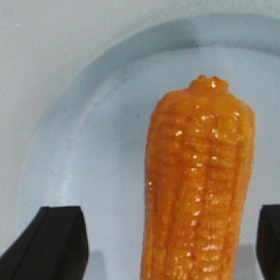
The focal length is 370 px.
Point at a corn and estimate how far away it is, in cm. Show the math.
Position in the image: (199, 211)
Opposite edges: (146, 198), (245, 203)
Apparent span = √((245 - 146)² + (203 - 198)²) = 99 px
Physical span ≈ 3.6 cm
Distance = focal length · physical span / apparent span = 370 · 3.6 / 99 = 13.5 cm
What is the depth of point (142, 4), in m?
0.173
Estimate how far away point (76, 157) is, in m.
0.180
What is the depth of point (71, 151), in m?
0.180
